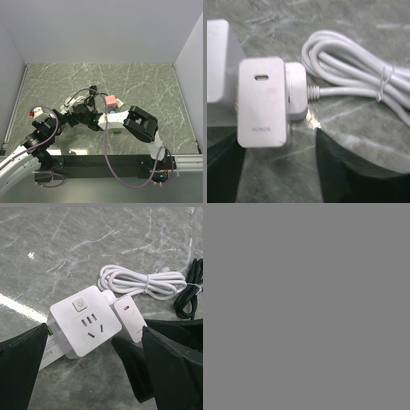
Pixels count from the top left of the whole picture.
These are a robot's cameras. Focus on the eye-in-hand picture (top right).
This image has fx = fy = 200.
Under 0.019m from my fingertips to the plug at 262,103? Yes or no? no
